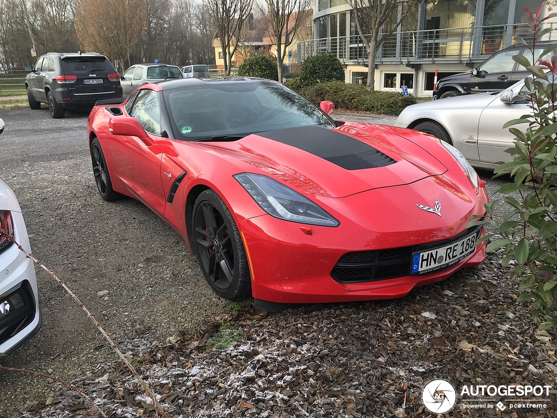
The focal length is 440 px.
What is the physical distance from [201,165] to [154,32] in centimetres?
6377

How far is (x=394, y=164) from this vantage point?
2947mm

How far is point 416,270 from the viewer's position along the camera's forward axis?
2.43 meters

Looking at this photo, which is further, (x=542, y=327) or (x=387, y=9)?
(x=387, y=9)

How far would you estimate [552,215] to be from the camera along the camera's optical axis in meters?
2.07

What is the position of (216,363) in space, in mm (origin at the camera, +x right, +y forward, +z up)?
(-317, 2221, -784)

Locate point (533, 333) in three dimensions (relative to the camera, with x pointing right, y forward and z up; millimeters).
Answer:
(1294, 2225, -631)

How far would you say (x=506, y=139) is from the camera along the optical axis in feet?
16.2

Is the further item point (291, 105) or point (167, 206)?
point (291, 105)

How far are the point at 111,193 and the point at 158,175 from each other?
172cm

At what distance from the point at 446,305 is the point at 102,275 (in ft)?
8.21

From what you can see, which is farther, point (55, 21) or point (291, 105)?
point (55, 21)

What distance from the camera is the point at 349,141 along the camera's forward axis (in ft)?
10.9

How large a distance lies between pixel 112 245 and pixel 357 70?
21.4 meters

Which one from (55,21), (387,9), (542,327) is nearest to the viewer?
(542,327)

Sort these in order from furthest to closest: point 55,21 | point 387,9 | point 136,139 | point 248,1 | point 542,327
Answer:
point 55,21 > point 248,1 > point 387,9 > point 136,139 > point 542,327

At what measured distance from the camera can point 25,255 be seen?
2.25 meters

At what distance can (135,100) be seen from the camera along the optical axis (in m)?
4.58

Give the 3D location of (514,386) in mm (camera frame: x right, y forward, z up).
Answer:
(1018, 1893, -768)

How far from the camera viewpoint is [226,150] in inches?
121

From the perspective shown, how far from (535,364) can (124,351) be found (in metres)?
2.10

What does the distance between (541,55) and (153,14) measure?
63.6 m

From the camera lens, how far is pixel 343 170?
2.79 metres
